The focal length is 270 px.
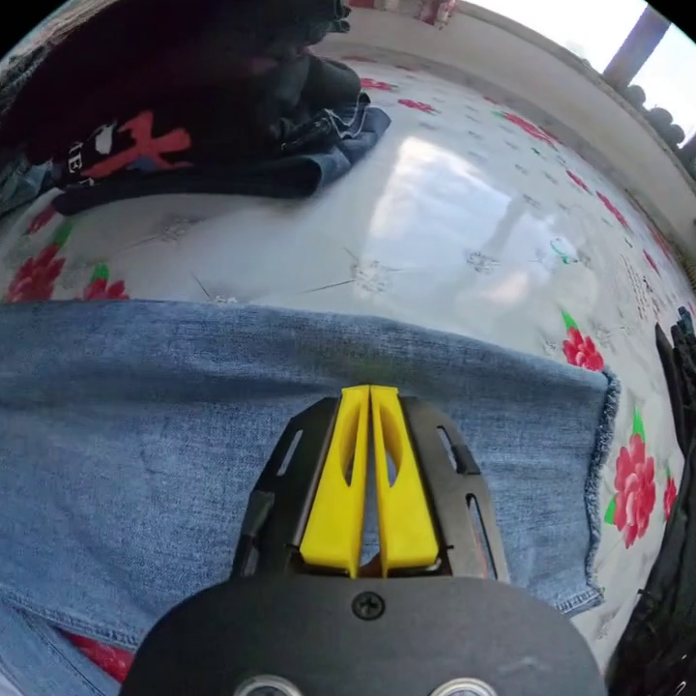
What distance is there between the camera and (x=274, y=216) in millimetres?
322

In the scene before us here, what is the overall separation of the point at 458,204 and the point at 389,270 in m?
0.212

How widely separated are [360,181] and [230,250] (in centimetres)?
21.9

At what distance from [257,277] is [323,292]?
72 mm

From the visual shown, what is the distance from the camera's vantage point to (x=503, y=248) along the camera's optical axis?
36.5cm

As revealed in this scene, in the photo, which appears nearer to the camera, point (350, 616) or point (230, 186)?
point (350, 616)

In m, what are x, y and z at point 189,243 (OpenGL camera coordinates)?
(-0.190, 0.134, -0.293)

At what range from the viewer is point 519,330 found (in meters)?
0.304

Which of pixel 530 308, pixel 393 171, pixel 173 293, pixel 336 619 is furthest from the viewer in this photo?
pixel 393 171

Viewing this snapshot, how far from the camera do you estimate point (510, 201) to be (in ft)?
1.442

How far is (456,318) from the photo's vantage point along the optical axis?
0.292m

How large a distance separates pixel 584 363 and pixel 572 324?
64 mm

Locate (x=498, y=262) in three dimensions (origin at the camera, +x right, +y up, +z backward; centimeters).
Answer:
(21.0, 12.8, -34.9)

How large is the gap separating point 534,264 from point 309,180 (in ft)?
1.148

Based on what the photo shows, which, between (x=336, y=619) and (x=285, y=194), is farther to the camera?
(x=285, y=194)

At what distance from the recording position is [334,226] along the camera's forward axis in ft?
1.062

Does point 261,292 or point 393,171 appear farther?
point 393,171

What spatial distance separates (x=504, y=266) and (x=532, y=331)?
0.103 meters

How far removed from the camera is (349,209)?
341 millimetres

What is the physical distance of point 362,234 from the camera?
12.76 inches

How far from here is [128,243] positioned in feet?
0.943

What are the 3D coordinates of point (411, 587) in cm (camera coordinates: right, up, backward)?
(1.3, -4.8, -4.0)

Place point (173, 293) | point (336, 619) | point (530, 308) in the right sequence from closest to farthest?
point (336, 619) → point (173, 293) → point (530, 308)
